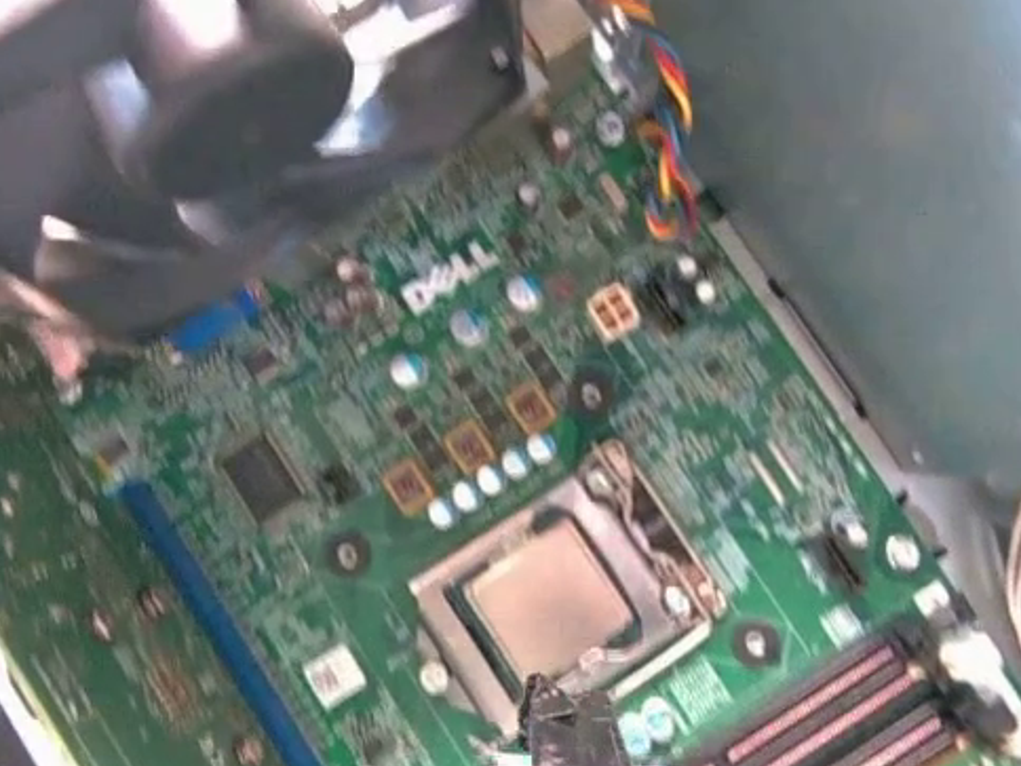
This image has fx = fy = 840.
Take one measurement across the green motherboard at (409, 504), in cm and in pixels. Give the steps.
Actual size ~ 18.7 cm
Edges: (4, 643), (804, 370)
Apparent size = sqrt((804 - 4)**2 + (643 - 370)**2) = 845 px
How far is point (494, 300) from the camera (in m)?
0.220
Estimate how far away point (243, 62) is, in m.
0.109
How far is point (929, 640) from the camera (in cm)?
19.8
